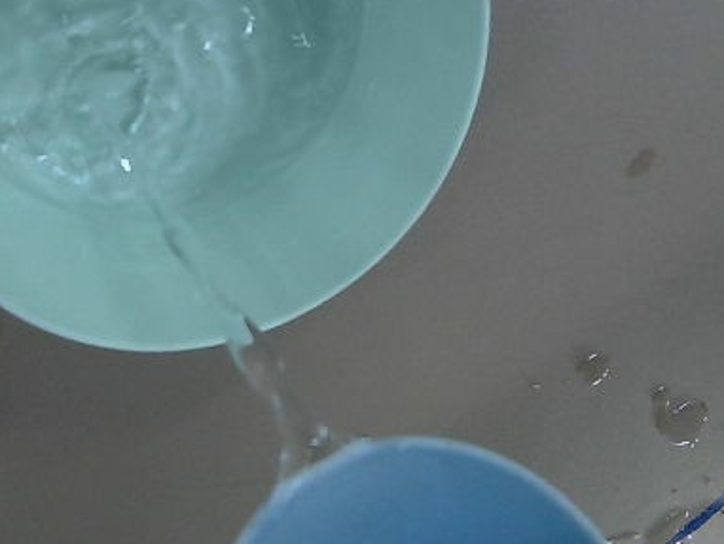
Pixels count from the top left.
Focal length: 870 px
Input: Point (4, 535) is how far from point (402, 163)? In m, please. Roughly is fine. Reply in plain English.
Output: Going straight from point (402, 163) to point (4, 535) covers 0.17 m.
Input: Roughly how far is point (429, 67) from point (459, 421) in the actual scene? In m, please. Roughly is fine. Reply in plain English.
Output: The straight-line distance between point (429, 67) and point (459, 421) is 0.17 m.
Input: Compare point (429, 67) with point (459, 421): which one is closer to the camera? Reply in plain English.
Output: Between point (429, 67) and point (459, 421), the one more in the foreground is point (429, 67).
Input: How far into the scene is point (615, 150), counting from the camera? In m, please. Roughly is fine. Reply in plain English.
Output: The estimated depth of point (615, 150) from the camera is 0.32 m.
Input: Tell me the distance from the viewpoint to point (4, 535). In m, please. Roughly is fine. Reply in plain English.
Output: In this image, the depth of point (4, 535) is roughly 0.26 m.
